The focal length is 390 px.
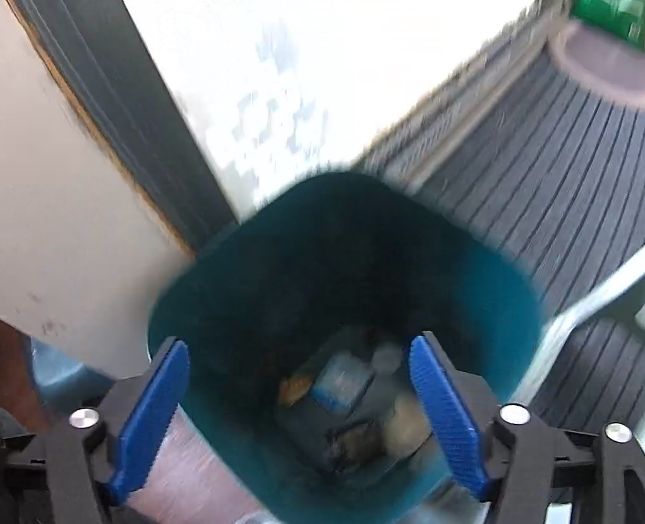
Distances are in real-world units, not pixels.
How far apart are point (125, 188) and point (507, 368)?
11.41 inches

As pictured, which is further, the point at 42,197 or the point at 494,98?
the point at 494,98

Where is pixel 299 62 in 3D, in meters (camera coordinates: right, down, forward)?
(-0.020, -0.187, 0.332)

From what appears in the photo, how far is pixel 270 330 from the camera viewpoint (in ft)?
1.32

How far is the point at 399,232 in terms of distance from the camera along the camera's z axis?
1.071 ft

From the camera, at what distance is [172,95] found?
0.847 feet

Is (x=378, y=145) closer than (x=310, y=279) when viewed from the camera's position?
No

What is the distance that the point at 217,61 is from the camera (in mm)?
268

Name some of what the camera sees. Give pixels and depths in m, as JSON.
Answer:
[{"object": "teal trash bin", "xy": [483, 310], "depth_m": 0.299}]

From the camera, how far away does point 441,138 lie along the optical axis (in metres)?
0.61

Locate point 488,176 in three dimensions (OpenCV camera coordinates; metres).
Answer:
(0.288, -0.144, 0.619)

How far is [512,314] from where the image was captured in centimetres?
25.5

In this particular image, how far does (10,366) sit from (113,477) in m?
1.10

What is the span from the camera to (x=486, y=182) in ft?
2.01

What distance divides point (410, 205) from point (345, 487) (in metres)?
0.33

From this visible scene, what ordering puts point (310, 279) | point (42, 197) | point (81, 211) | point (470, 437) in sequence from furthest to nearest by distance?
point (310, 279), point (81, 211), point (42, 197), point (470, 437)

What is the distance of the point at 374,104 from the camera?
0.46 metres

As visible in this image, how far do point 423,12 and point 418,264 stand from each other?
13.33 inches
